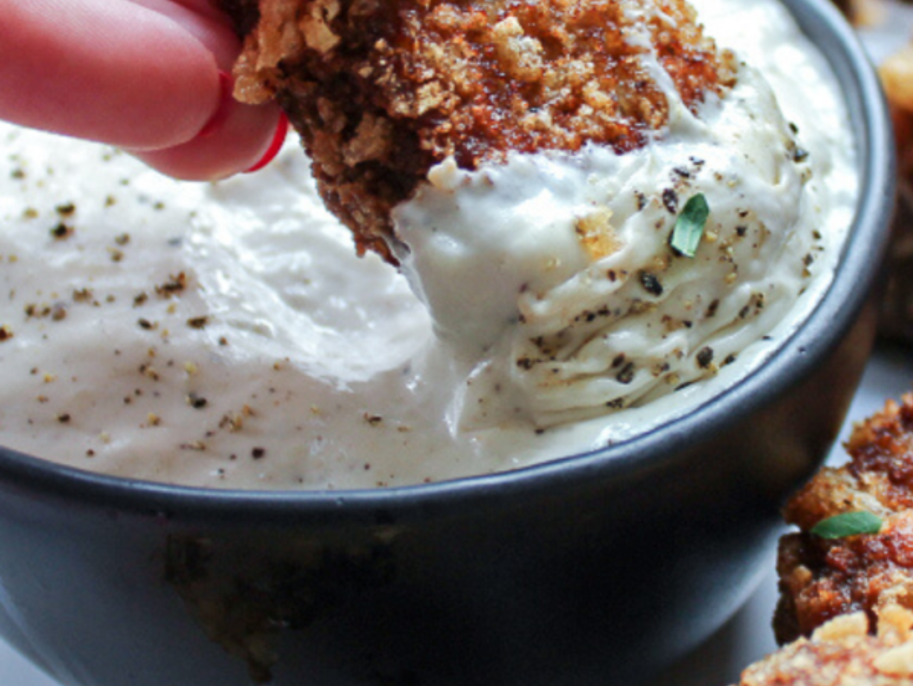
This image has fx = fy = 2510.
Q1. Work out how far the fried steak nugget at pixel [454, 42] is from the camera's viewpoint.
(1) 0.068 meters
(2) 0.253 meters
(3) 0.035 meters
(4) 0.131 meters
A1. (2) 0.253 meters

